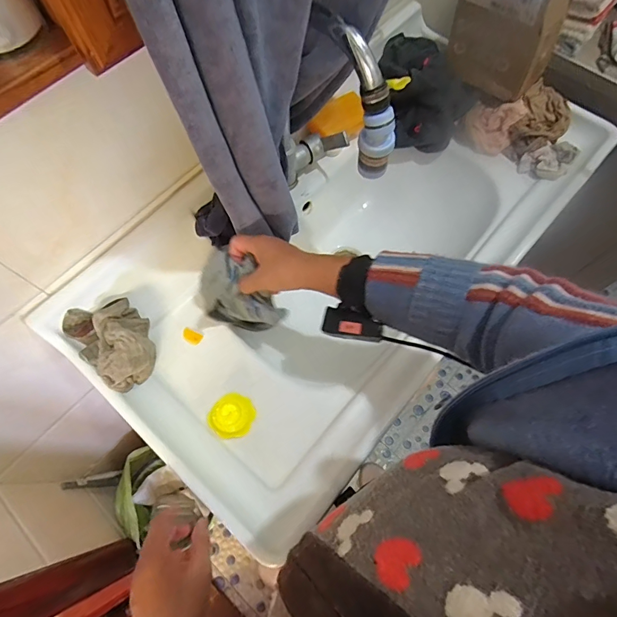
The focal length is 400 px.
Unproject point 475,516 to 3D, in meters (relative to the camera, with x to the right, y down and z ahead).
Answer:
(0.080, 0.099, 0.191)

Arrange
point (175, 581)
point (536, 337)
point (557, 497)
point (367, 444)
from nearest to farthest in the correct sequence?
point (557, 497) → point (536, 337) → point (175, 581) → point (367, 444)

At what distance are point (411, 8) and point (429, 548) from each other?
0.940 m

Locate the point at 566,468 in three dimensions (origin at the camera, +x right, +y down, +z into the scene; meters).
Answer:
(0.120, 0.074, 0.186)

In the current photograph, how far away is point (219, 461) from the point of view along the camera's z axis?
55.0 cm

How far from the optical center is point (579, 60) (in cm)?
76.5

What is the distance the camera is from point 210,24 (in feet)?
0.978

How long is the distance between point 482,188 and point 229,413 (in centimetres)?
62.2

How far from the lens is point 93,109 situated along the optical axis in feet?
1.452

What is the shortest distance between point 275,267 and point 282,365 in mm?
217

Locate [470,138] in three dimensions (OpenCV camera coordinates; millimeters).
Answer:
(302, -317, 750)

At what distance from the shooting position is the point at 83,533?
2.872ft

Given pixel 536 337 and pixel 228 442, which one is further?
pixel 228 442

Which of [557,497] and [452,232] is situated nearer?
[557,497]

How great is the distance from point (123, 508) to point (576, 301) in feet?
3.406

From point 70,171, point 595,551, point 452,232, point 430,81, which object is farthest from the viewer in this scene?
point 452,232

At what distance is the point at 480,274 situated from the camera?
0.369 meters

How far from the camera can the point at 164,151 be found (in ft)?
1.852

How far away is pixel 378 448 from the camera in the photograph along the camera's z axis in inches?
50.70

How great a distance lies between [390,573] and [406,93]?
29.47 inches

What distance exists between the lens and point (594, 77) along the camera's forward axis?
2.511 ft

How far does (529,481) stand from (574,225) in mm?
1083
